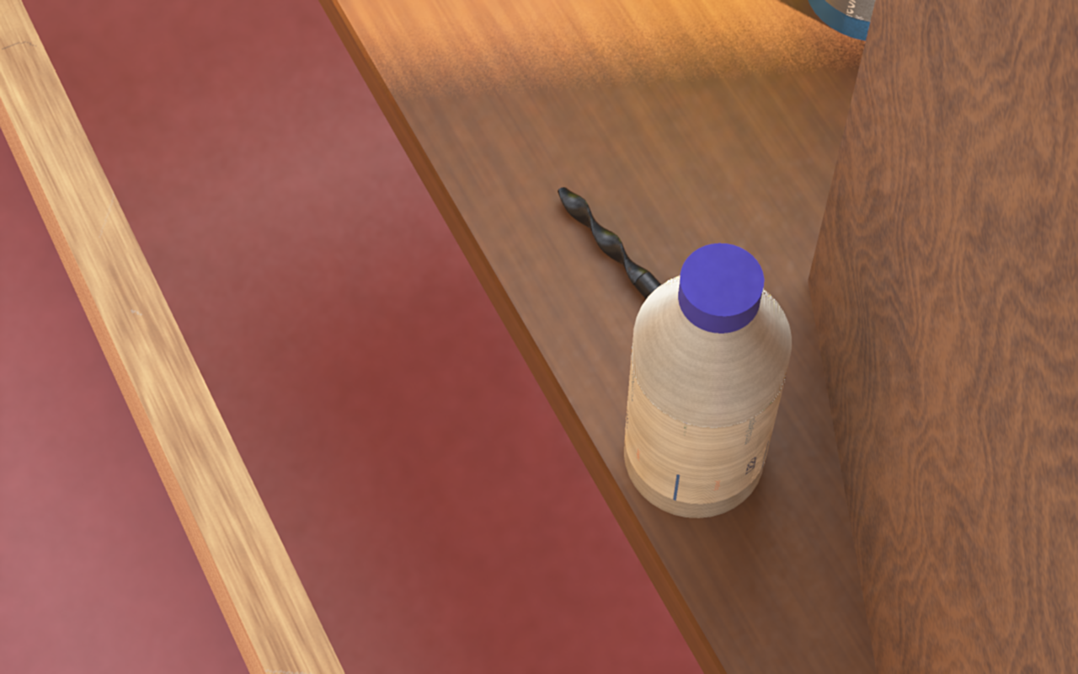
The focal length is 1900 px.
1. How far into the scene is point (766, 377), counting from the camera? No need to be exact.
28 inches
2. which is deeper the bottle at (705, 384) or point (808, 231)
point (808, 231)
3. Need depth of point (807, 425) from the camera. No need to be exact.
32 inches
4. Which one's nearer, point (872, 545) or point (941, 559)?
point (941, 559)
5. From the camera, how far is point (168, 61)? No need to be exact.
80 inches
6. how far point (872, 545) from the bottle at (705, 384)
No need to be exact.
4 inches
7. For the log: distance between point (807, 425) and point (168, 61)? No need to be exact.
53 inches
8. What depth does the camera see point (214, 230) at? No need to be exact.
76 inches
